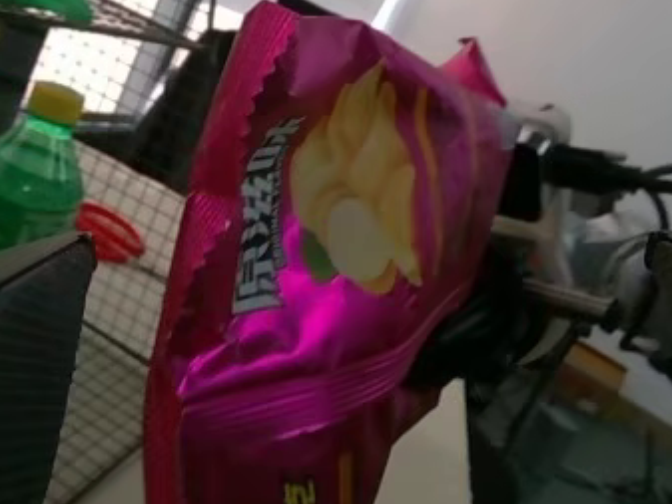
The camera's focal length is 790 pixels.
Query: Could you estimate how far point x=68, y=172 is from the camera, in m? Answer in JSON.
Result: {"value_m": 0.419}
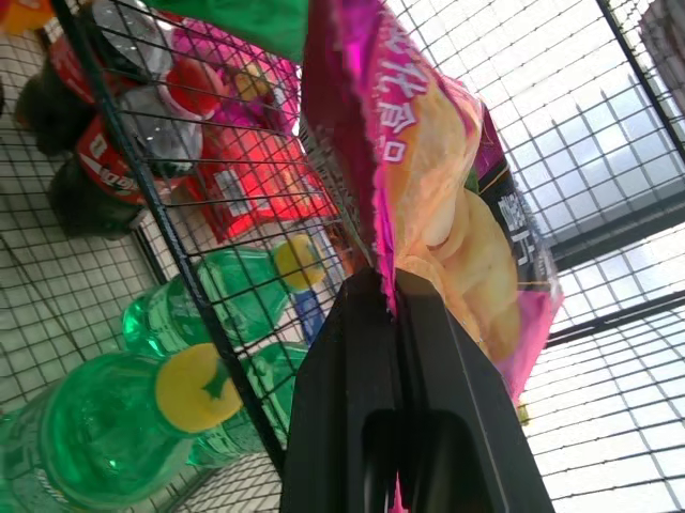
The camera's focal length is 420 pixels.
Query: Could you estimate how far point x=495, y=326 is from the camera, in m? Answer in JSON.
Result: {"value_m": 0.138}
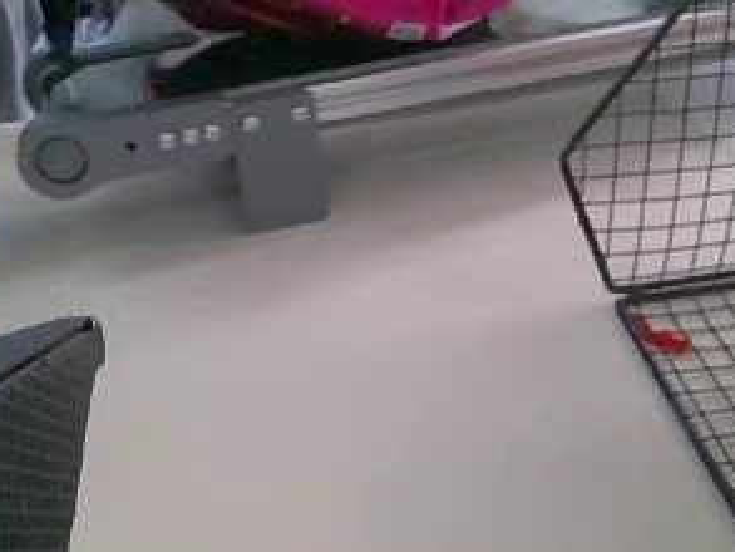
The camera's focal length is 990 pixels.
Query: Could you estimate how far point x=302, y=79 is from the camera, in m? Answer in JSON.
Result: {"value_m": 0.484}
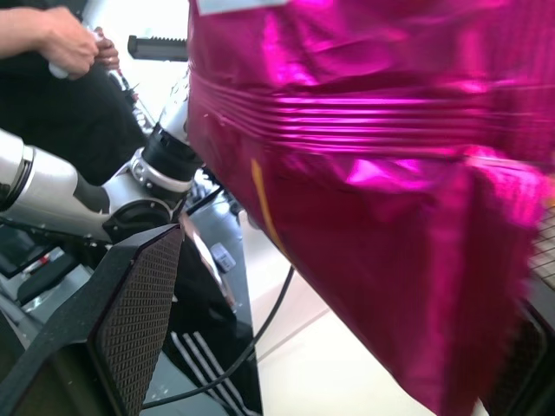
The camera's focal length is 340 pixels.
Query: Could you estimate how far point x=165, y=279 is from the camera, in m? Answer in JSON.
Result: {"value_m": 0.088}
